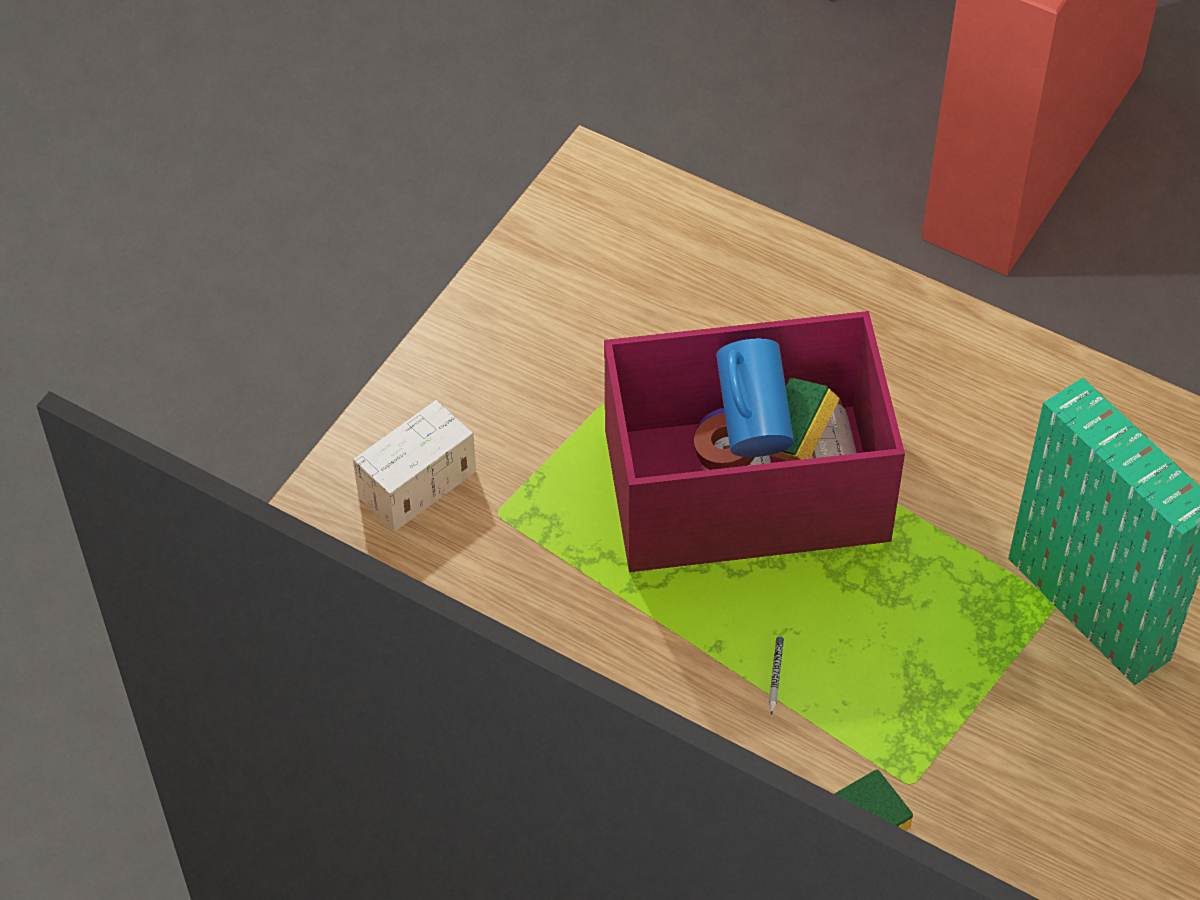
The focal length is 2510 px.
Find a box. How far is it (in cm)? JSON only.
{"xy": [415, 465], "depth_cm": 282.0}
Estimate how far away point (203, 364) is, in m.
4.151
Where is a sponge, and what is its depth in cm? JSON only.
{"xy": [807, 416], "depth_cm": 277.8}
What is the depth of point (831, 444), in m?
2.820
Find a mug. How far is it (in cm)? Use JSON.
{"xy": [754, 398], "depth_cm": 273.4}
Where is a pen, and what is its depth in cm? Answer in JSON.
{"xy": [776, 673], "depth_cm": 273.4}
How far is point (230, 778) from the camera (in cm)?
281.2
